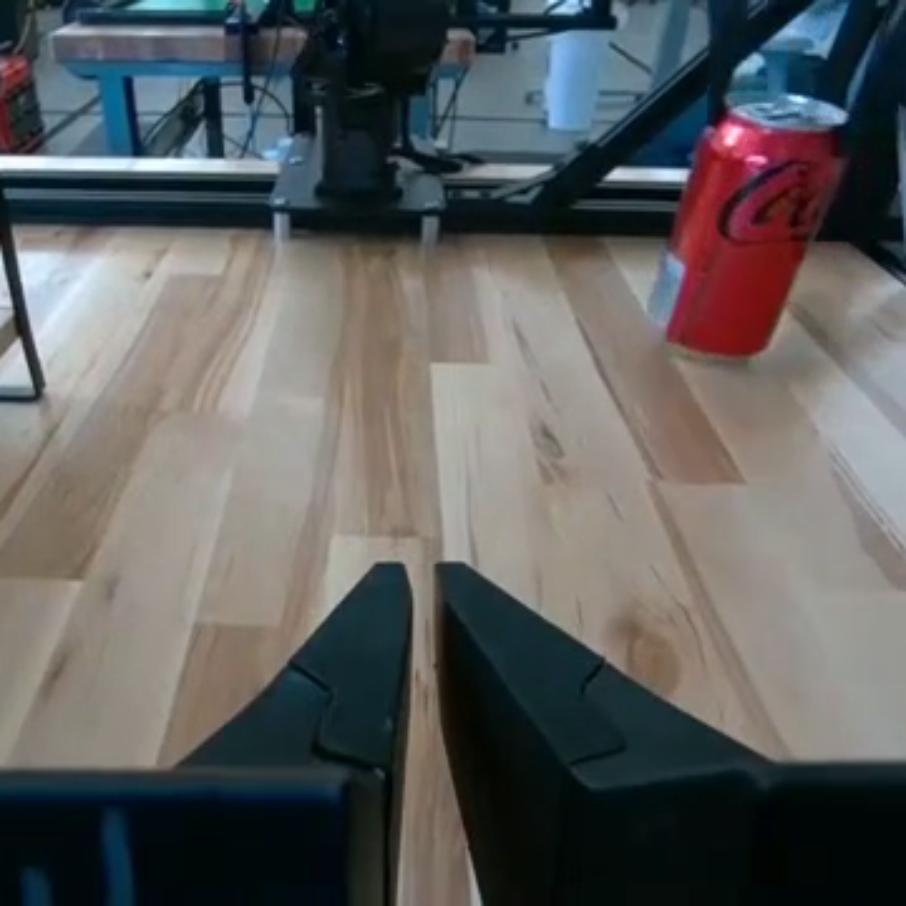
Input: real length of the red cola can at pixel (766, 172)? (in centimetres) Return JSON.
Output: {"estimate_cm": 12.9}
